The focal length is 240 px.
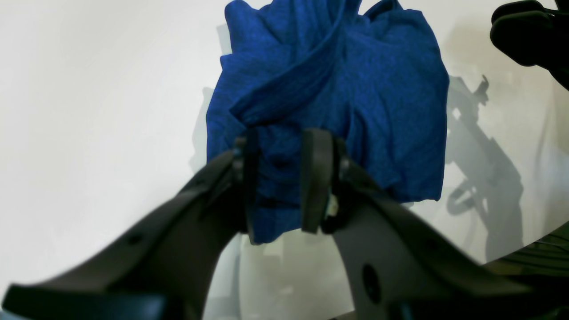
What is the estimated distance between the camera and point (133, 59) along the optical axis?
0.159m

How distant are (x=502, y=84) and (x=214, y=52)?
0.340m

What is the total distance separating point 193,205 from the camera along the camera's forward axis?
72mm

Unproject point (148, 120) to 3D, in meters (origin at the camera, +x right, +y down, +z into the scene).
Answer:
(-0.093, -0.028, 0.158)

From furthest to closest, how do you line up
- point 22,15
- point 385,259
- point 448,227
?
point 448,227 > point 22,15 > point 385,259

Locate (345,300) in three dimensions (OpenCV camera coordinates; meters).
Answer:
(0.045, 0.109, 0.191)

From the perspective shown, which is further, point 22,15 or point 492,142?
point 492,142

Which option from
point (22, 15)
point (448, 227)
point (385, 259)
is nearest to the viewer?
point (385, 259)

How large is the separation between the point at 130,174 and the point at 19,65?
8.8cm

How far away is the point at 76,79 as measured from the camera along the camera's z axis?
5.78 inches

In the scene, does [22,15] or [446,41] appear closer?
[22,15]

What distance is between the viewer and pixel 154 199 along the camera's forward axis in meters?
0.154

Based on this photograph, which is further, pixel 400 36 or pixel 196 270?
pixel 400 36

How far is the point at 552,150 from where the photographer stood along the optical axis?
317 millimetres

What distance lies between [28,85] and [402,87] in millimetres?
231

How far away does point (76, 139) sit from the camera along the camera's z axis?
0.144 metres

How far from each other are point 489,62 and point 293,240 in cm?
32.1

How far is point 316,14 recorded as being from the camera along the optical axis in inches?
5.91

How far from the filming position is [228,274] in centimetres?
16.4

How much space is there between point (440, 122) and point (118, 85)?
0.728ft

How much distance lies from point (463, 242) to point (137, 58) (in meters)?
0.326

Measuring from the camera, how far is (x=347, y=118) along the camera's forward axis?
15.0 cm

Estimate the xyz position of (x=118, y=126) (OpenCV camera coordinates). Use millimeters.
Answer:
(-108, -23, 152)
